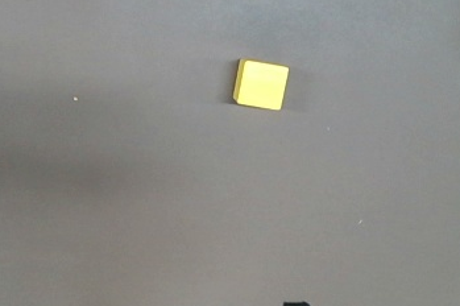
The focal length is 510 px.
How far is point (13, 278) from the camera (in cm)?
67.8
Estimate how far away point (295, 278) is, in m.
0.666
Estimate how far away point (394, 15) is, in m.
0.599
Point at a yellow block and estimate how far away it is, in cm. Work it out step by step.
Location: (261, 82)
Edge pixels: (237, 80), (283, 89)
Apparent span = sqrt((283 - 237)^2 + (89 - 80)^2) = 47 px
True span ≈ 5.3 cm
Distance = focal length * true span / apparent span = 510 * 5.3 / 47 = 57.5 cm
